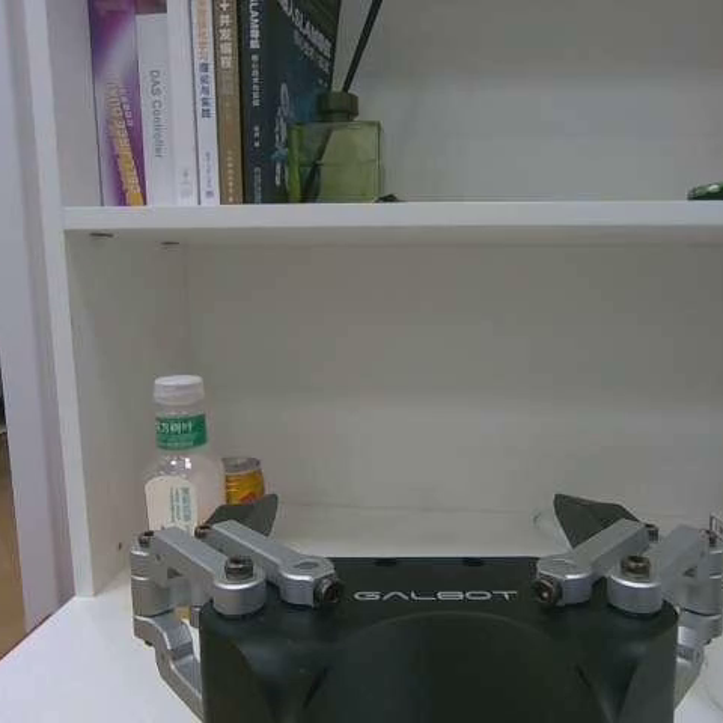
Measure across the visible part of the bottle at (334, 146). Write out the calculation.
Actual size ≈ 8.7 cm
Edges: (289, 146), (380, 146)
Size in the image = 380 − 289 = 91 px
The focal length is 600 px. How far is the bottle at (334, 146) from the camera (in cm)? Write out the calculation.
Distance = focal length × actual size / size in the image = 600 × 8.7 / 91 = 57.4 cm
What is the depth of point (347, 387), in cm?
72.9
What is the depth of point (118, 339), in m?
0.570
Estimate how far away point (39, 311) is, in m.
0.747
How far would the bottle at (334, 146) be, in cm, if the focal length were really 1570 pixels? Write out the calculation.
Distance = focal length × actual size / size in the image = 1570 × 8.7 / 91 = 150.1 cm
